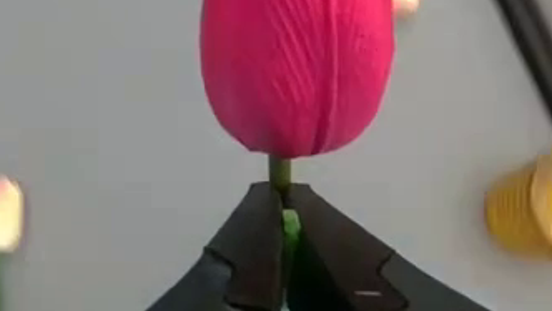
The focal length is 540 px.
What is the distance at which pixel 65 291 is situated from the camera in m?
0.353

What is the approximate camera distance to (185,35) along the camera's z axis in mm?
390

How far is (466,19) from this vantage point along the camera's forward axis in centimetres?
40.3

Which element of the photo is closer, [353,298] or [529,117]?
[353,298]

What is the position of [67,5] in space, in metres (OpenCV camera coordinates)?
(-0.157, -0.112, 0.386)

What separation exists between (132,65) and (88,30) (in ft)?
0.143

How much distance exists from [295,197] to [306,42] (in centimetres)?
2.8

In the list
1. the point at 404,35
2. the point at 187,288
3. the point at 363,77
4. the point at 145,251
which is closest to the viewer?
the point at 187,288

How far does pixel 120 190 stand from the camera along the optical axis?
0.367 meters

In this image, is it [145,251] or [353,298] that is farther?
[145,251]

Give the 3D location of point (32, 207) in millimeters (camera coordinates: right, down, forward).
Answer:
(-167, 36, 360)

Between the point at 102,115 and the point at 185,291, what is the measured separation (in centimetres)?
33.4

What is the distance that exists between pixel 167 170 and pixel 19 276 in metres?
0.120

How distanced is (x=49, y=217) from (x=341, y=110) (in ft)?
1.041

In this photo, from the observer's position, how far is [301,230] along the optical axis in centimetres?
8.5

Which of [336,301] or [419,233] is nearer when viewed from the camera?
[336,301]

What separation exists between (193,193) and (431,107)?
17.9 cm

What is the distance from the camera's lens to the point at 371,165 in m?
0.382

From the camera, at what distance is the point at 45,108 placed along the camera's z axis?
0.372m

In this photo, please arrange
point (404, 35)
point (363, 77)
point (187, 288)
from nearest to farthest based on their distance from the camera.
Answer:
1. point (187, 288)
2. point (363, 77)
3. point (404, 35)

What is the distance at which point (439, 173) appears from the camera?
1.261ft

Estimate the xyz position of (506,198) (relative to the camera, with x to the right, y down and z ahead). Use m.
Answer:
(0.144, 0.026, 0.352)

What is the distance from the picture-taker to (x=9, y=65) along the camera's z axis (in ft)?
1.231
